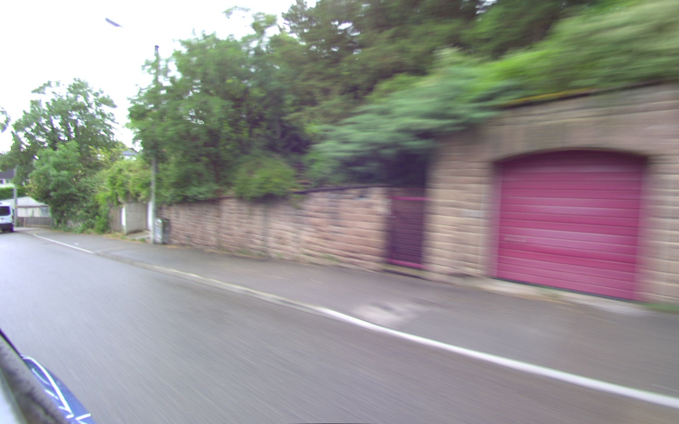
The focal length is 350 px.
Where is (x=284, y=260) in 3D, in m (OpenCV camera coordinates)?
(-1.35, 1.30, 9.57)

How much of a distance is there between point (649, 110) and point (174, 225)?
1510cm

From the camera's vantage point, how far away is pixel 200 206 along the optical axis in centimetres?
1327

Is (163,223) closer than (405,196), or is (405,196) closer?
(405,196)

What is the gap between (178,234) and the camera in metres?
14.5

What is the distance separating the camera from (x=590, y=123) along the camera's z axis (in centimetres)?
521

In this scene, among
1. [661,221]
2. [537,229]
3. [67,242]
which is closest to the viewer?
[661,221]

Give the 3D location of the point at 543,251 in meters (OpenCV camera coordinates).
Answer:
(3.55, 0.67, 5.99)

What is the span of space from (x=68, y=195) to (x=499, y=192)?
31.9m

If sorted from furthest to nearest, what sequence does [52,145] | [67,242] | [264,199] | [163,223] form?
[52,145], [67,242], [163,223], [264,199]

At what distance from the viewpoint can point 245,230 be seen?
1116 cm

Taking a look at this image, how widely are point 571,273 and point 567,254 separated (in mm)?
314

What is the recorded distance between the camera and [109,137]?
3165 centimetres

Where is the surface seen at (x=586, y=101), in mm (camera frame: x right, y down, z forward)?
(3745, -1582, 5238)

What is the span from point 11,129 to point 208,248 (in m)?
29.7

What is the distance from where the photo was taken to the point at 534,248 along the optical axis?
6.11m

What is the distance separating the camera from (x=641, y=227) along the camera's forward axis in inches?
204

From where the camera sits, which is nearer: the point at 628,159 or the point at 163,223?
the point at 628,159

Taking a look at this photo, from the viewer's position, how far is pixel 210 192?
1214 cm

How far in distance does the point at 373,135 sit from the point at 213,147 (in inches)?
273

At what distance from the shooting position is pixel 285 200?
32.0 feet

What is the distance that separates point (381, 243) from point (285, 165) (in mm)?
4231
